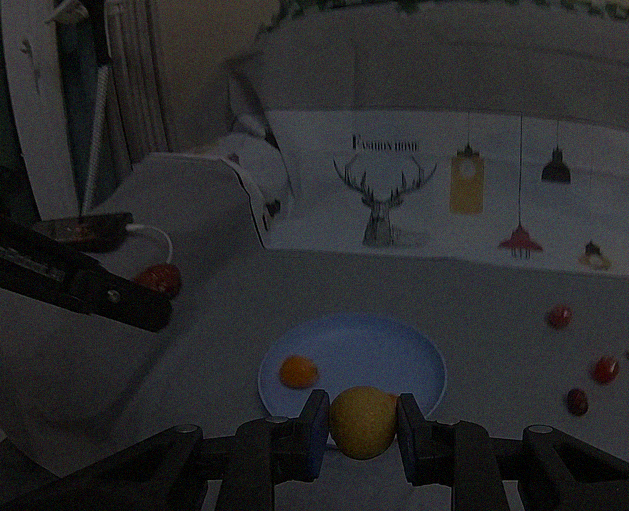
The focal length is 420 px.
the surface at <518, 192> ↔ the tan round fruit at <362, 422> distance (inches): 27.0
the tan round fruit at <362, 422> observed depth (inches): 4.8
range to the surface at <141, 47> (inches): 39.3
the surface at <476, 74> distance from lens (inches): 26.8
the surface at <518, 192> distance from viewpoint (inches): 27.1
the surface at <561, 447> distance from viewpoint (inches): 2.8
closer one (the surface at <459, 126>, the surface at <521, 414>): surface at <521, 414>
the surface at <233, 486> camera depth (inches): 2.6
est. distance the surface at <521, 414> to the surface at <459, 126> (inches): 21.0
